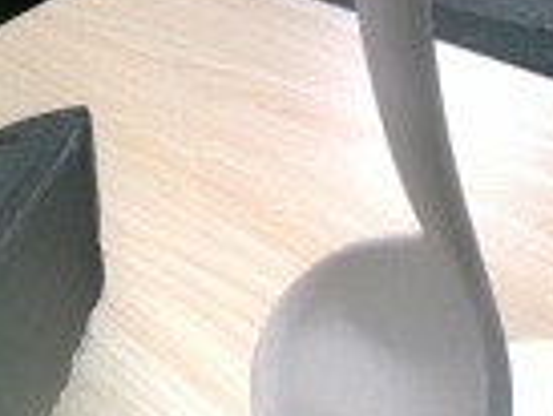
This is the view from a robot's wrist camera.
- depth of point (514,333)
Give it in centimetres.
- 40.0 centimetres
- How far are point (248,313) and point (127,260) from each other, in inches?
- 3.1 inches
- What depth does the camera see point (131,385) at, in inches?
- 16.2 inches
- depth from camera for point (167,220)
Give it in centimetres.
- 49.2 centimetres
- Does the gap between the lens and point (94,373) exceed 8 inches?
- Yes
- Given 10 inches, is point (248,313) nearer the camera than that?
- No
